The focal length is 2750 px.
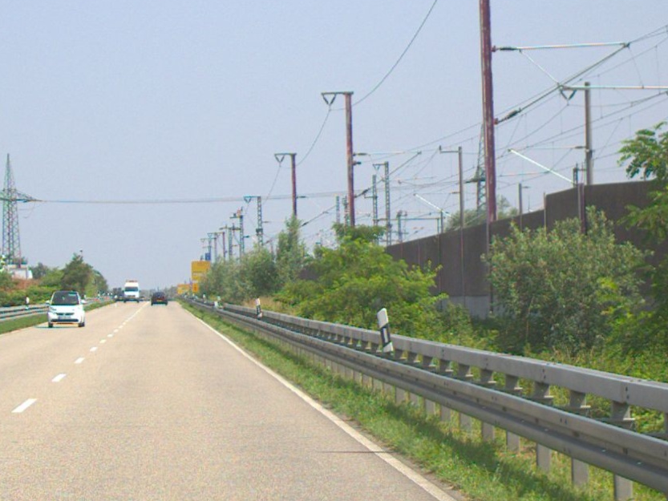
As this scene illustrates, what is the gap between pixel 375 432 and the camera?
28.8 metres

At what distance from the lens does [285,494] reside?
67.1 feet

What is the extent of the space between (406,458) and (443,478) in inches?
109

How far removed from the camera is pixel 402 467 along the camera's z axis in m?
23.6

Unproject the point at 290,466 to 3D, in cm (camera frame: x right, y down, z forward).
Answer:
(-38, 186, 2377)

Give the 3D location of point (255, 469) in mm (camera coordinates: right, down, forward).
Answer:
(-662, 1828, 23076)

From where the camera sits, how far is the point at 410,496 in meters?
20.1

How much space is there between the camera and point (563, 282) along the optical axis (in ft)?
132

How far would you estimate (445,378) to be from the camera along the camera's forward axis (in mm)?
30891

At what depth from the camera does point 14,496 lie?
19751 mm

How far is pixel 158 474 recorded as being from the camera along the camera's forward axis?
2246 cm

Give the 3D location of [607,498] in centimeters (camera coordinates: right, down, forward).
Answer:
(189, 171, 1916)

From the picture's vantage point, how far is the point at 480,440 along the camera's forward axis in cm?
2591

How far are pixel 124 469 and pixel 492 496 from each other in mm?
4188
